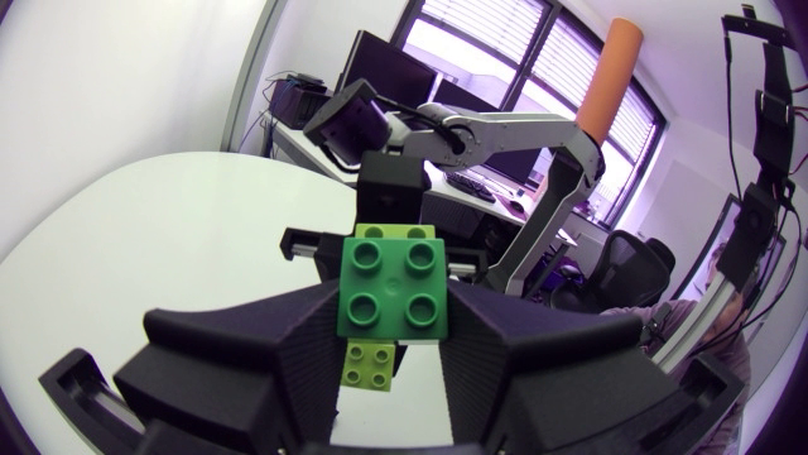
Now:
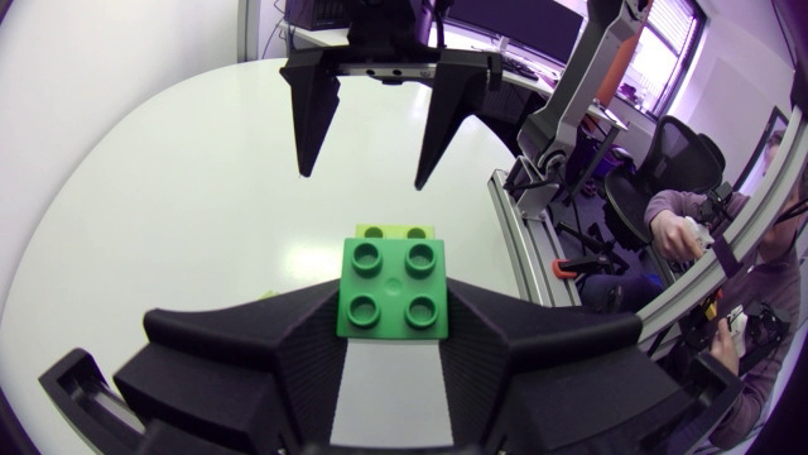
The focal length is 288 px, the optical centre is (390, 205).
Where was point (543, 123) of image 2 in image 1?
[496, 279]
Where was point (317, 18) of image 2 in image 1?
[299, 117]
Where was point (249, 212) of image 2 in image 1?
hidden
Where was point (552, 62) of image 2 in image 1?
[509, 180]
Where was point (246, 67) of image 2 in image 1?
[227, 156]
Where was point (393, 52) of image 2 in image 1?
hidden
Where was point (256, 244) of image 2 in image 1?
hidden
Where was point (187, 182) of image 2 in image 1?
[168, 277]
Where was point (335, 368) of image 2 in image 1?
on the gripper
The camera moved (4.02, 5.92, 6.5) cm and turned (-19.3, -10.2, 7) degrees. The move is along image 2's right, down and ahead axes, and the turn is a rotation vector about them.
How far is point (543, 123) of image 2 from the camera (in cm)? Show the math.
Same point in image 1: (496, 279)
Lens distortion: too large to triangulate
Estimated depth ≈ 35.9 cm
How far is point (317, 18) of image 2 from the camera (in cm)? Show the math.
Same point in image 1: (299, 117)
Lens distortion: too large to triangulate
Estimated depth ≈ 105.6 cm
